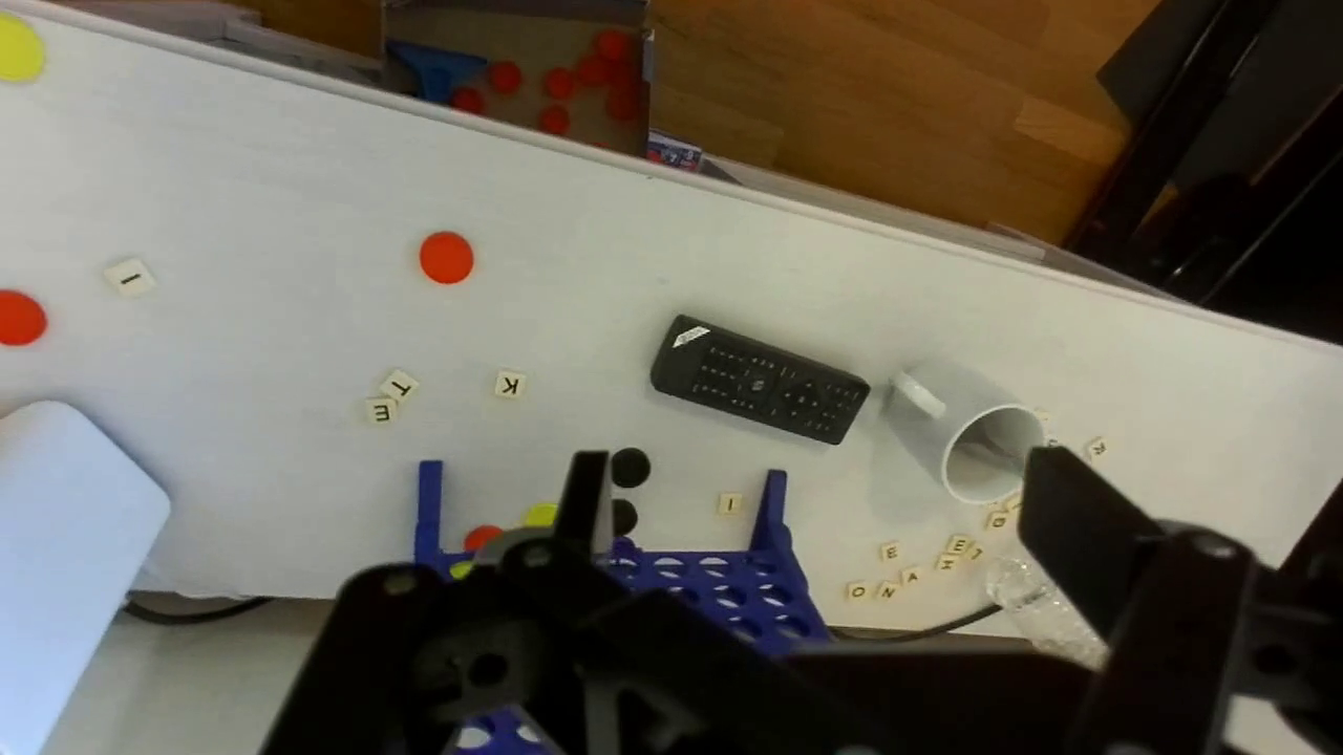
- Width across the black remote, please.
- about 55 mm
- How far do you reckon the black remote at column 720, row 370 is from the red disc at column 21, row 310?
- about 417 mm
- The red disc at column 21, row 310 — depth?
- about 441 mm
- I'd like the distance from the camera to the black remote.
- about 536 mm
